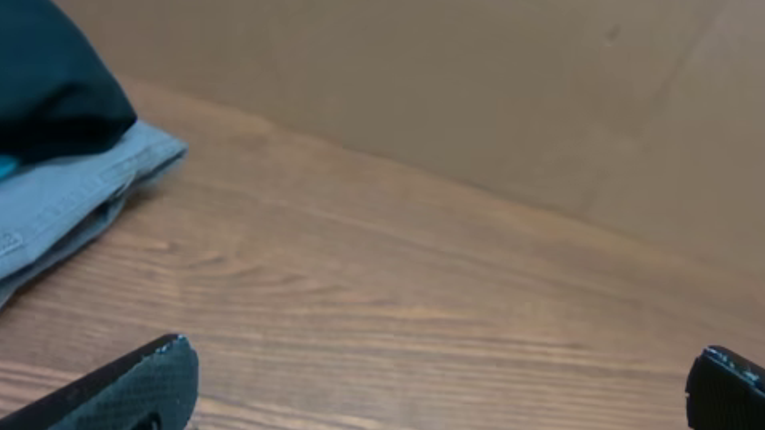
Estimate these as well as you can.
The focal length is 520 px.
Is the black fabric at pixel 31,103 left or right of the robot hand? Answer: left
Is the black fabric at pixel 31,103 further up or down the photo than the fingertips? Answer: up
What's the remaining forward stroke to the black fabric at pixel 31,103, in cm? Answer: 18.7
